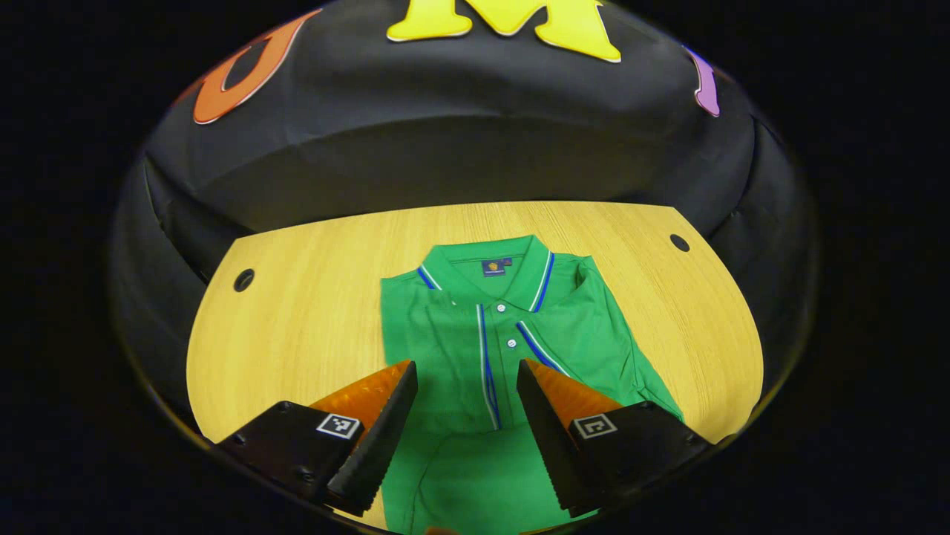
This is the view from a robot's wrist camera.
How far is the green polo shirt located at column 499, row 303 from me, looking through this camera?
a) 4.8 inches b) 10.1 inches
b

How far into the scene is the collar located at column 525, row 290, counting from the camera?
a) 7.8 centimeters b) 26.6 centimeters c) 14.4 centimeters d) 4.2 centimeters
b

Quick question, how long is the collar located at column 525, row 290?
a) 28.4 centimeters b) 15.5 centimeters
b

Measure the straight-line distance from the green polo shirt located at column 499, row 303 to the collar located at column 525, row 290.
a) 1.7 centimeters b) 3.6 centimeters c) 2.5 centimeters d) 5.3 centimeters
b

